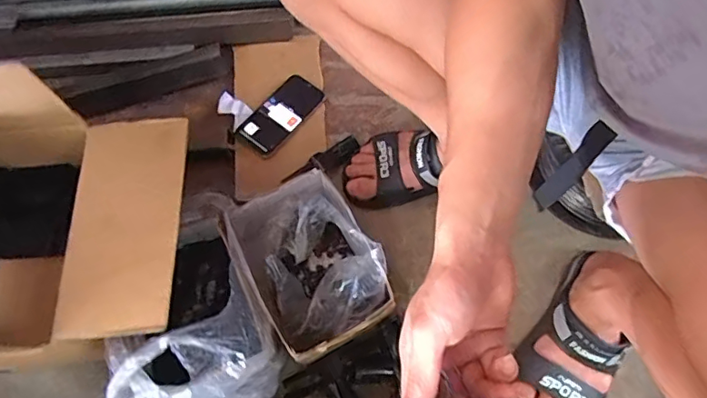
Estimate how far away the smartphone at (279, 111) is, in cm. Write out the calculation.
Opposite edges: (248, 145), (312, 83)
True size parallel to the image plane ≈ 13.7 cm
Size in the image = √((312 − 248)² + (145 − 83)²) = 89 px
Focal length ≈ 520 px
Distance from the camera = focal length × true size / size in the image = 520 × 13.7 / 89 = 80.0 cm
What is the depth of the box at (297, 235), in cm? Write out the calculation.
Opposite edges: (273, 190), (356, 336)
True size parallel to the image plane ≈ 21.6 cm
Size in the image = √((356 − 273)² + (336 − 190)²) = 168 px
Distance from the camera = focal length × true size / size in the image = 520 × 21.6 / 168 = 66.9 cm
